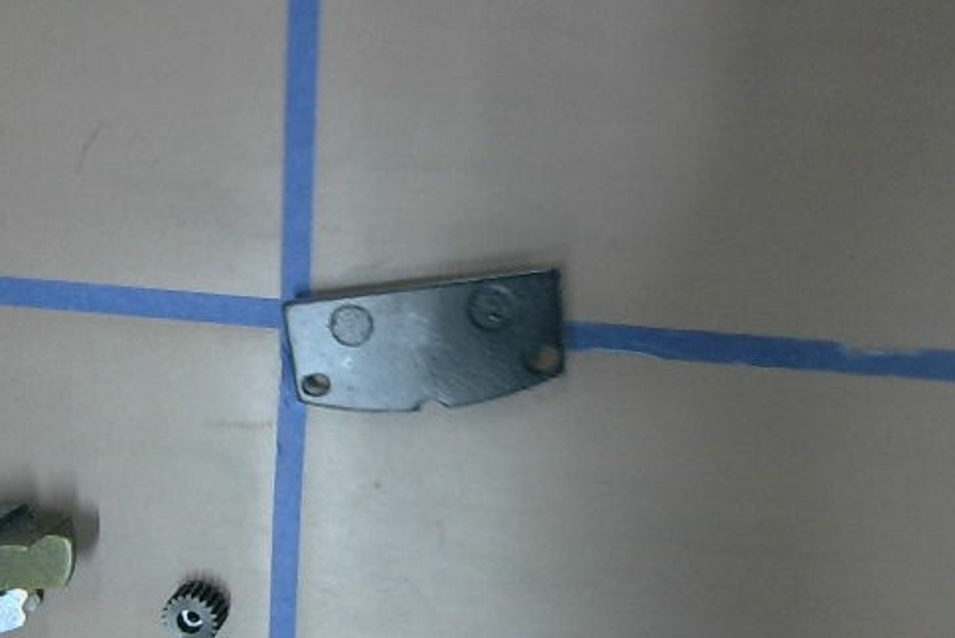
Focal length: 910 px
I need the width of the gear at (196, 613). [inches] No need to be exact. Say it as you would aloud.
One inch
